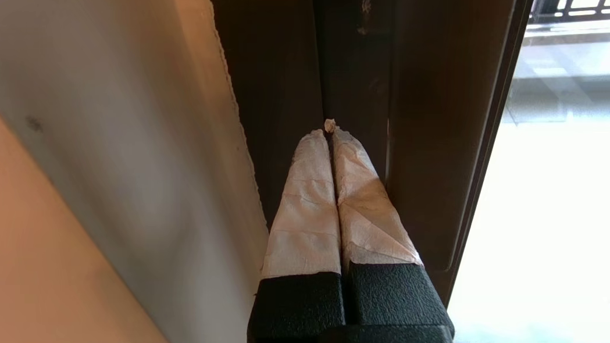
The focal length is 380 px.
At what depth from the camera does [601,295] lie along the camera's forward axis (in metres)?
1.014

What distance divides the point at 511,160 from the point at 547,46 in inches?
20.96

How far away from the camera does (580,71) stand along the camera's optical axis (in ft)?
5.118

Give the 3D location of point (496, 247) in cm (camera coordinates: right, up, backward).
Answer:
(57.5, -22.7, -114.4)

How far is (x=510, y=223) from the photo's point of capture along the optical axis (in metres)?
1.196

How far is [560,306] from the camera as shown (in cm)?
100.4

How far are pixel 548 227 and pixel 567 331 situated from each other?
0.323 metres

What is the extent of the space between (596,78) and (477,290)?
46.14 inches

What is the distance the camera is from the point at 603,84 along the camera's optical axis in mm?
1577

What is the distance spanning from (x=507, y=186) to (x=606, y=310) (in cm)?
43.9

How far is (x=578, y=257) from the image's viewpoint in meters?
1.094

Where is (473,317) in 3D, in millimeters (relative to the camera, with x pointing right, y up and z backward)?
(444, -386, -1011)

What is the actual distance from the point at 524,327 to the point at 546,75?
1.134m

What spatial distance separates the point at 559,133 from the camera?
143.4 cm

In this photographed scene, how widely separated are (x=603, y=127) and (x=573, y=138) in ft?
0.443

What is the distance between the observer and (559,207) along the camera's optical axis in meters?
1.212

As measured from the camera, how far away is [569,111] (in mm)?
1499

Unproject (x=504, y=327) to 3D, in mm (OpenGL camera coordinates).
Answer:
(514, -401, -984)
